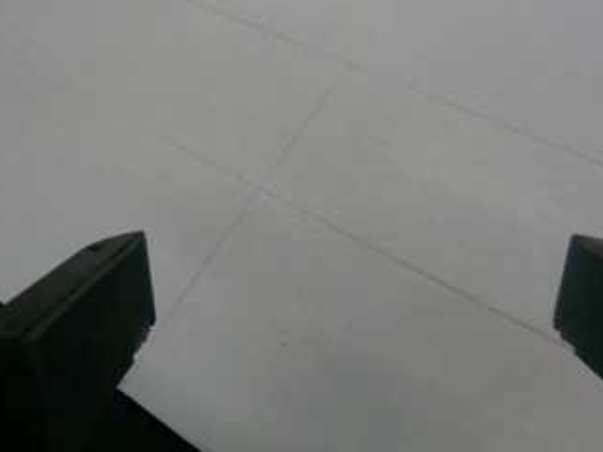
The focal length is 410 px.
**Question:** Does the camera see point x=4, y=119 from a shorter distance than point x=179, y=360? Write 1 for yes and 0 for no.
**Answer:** 0

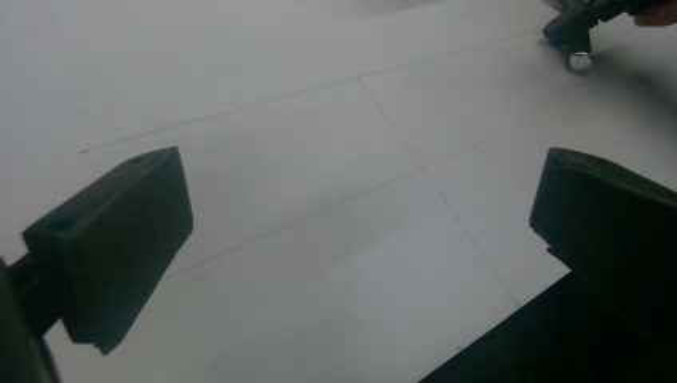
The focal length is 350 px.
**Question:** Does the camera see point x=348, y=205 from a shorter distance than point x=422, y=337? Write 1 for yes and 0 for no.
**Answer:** 0

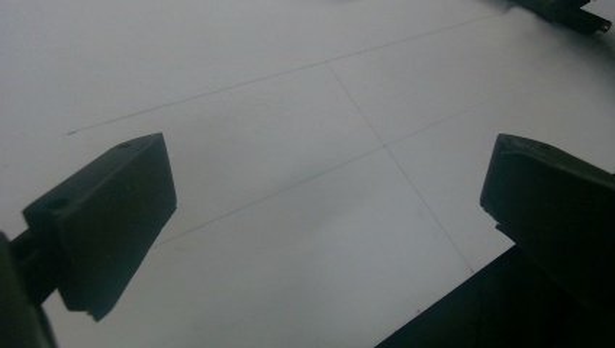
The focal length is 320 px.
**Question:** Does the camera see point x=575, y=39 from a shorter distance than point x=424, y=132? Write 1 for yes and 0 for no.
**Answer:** 0

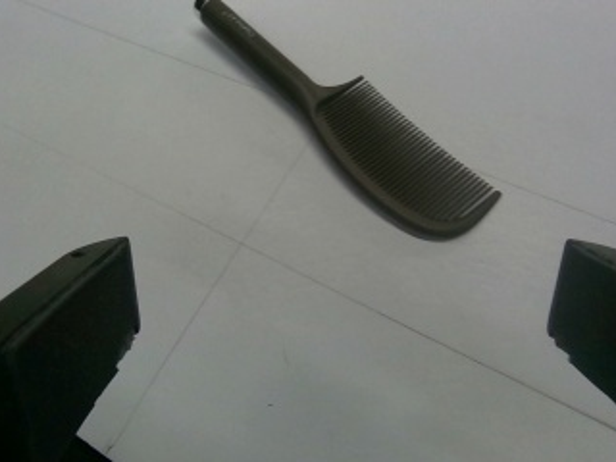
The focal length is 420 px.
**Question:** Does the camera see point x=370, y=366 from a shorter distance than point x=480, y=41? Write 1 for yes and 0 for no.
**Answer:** 1

